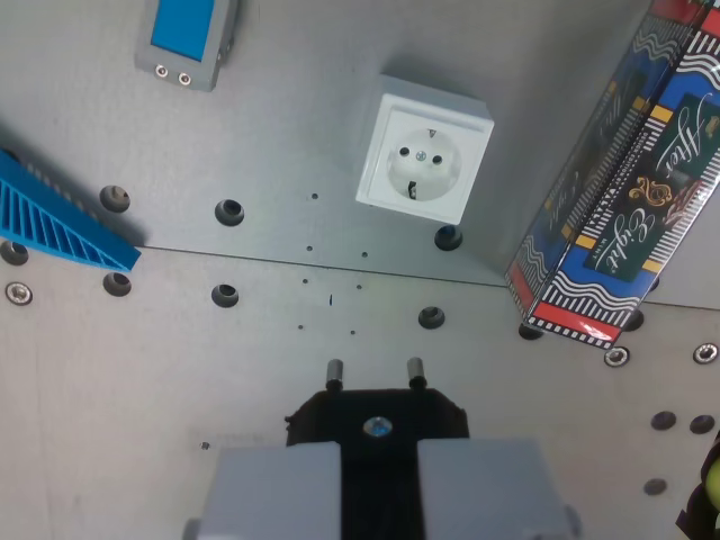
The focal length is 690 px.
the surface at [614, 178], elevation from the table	0.061 m
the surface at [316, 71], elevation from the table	0.000 m
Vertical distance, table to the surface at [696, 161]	0.064 m
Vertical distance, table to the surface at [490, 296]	0.000 m
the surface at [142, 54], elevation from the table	0.039 m
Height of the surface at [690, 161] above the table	0.064 m
